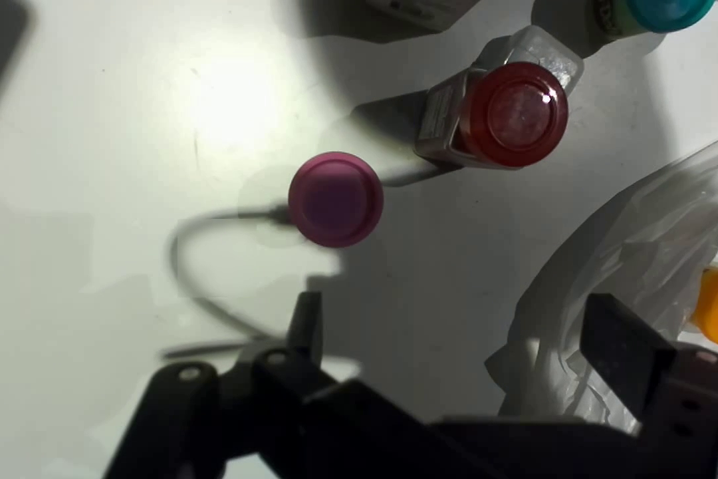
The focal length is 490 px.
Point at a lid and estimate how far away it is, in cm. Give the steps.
Location: (335, 188)
Edge pixels: (288, 199), (383, 199)
Size in pixels = 383 - 288 = 95 px
True size ~ 4.9 cm
Distance from the camera = focal length * true size / size in pixels = 490 * 4.9 / 95 = 25.3 cm
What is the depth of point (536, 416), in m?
0.340
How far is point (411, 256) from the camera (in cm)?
32.5
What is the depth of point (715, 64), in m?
0.323
